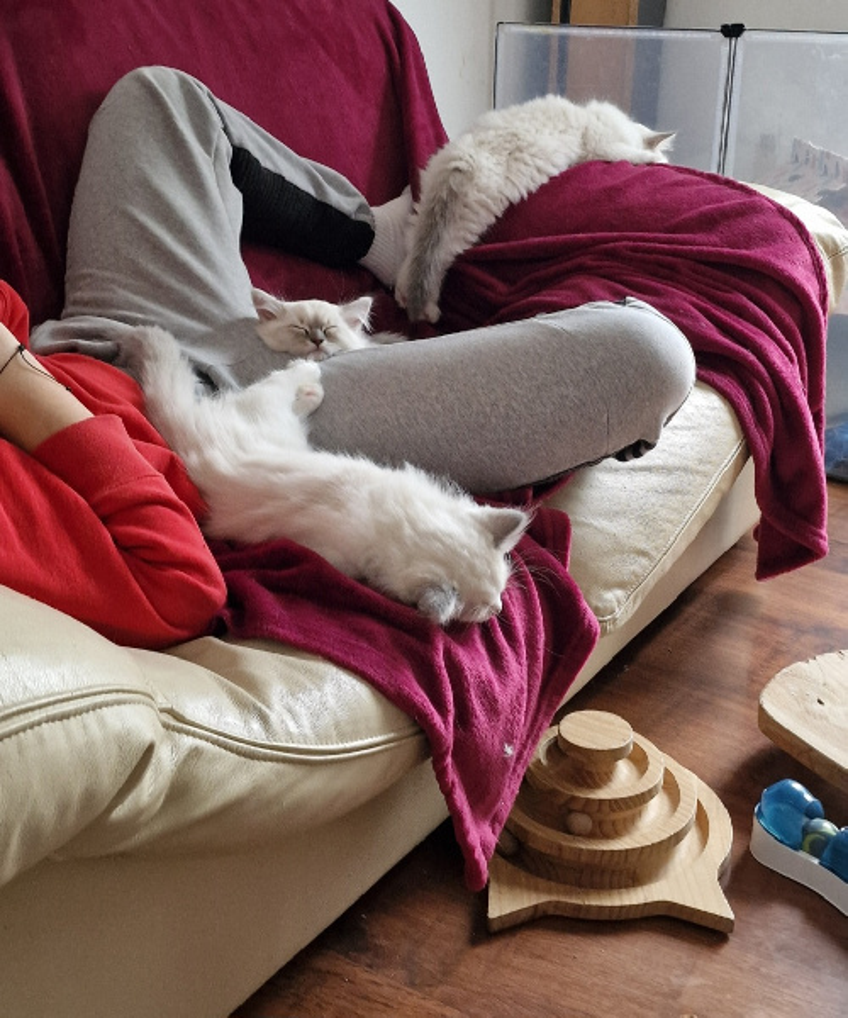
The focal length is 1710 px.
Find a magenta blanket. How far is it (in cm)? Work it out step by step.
Location: (701, 292)
Opposite edges: (545, 187), (823, 428)
Span in pixels = sqrt((823 - 545)**2 + (428 - 187)**2) = 368 px
True span ~ 54.8 cm
Depth = focal length * true span / span in pixels = 1710 * 54.8 / 368 = 254.6 cm
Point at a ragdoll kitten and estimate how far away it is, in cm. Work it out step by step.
Location: (324, 487)
Opposite edges: (128, 352), (501, 592)
Span in pixels = sqrt((501 - 128)**2 + (592 - 352)**2) = 444 px
True span ~ 50.1 cm
Depth = focal length * true span / span in pixels = 1710 * 50.1 / 444 = 193.0 cm
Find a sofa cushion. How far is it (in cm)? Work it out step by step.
Location: (650, 506)
Opposite edges: (584, 596), (728, 404)
Span in pixels = sqrt((728 - 584)**2 + (596 - 404)**2) = 240 px
True span ~ 31.2 cm
Depth = focal length * true span / span in pixels = 1710 * 31.2 / 240 = 222.3 cm
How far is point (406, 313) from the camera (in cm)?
274.7
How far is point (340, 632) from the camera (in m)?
1.82
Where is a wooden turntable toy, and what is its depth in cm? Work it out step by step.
Location: (609, 833)
Opposite edges: (507, 822), (730, 847)
Span in pixels = sqrt((730 - 507)**2 + (847 - 822)**2) = 224 px
True span ~ 27.0 cm
Depth = focal length * true span / span in pixels = 1710 * 27.0 / 224 = 206.1 cm
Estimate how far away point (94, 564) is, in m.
1.70
